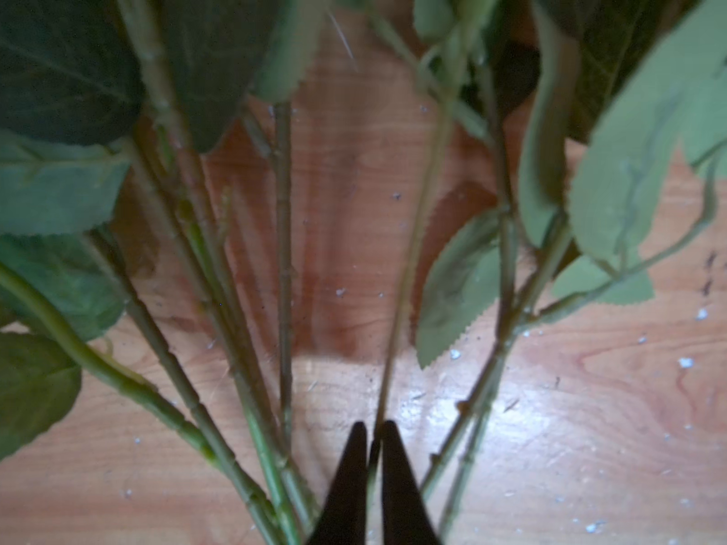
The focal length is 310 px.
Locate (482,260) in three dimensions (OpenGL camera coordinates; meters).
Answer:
(0.041, 0.004, -0.104)

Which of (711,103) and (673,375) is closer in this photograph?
(711,103)

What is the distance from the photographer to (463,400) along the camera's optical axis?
0.119 metres

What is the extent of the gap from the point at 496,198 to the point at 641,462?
12.1 cm

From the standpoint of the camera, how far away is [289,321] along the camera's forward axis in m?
0.112

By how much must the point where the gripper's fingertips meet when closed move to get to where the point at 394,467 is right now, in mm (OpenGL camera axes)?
(5, 4, 22)

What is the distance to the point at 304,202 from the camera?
0.104 meters

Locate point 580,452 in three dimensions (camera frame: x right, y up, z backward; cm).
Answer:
(8.9, -6.8, -12.4)

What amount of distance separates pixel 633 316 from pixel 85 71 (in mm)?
177

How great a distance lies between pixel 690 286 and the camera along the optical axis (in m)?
0.108

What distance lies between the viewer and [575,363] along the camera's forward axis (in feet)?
0.378

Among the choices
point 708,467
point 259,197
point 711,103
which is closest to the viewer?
point 711,103

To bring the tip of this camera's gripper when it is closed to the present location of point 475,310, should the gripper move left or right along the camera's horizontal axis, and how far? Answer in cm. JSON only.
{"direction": "right", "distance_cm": 3.9}

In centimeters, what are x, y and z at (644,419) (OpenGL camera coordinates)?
(11.2, -5.5, -12.0)

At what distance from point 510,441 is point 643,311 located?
0.068 metres

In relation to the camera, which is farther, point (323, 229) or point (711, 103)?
point (323, 229)

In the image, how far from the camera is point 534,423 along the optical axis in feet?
0.398

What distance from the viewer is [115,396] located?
12.2 cm

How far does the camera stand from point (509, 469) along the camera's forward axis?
4.97 inches

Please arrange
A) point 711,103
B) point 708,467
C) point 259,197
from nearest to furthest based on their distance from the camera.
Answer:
point 711,103 → point 259,197 → point 708,467

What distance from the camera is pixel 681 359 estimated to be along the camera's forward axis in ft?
0.374

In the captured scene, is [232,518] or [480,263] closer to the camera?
[480,263]

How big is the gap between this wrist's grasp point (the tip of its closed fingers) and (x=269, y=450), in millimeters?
35

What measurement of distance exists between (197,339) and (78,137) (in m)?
0.069

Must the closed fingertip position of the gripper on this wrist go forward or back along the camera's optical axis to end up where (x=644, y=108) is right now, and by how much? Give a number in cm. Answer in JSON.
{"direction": "back", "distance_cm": 4.4}

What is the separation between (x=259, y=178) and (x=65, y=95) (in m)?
0.047

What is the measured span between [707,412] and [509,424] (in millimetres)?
79
